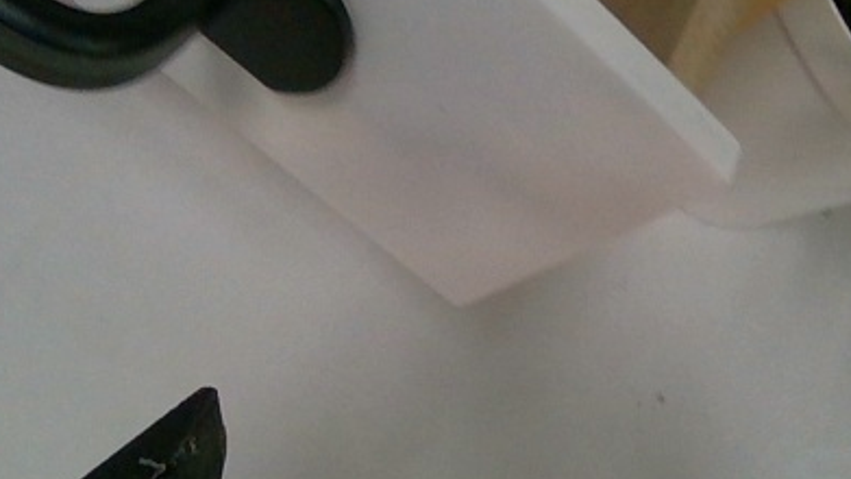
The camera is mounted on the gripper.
Camera-to-white pot seen at column 828, row 142 range (centimeters)? Round it. Format: JSON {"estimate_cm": 34}
Which way is the white pot seen at column 828, row 142, left or right of the gripper jaws? Format: JSON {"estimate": "right"}
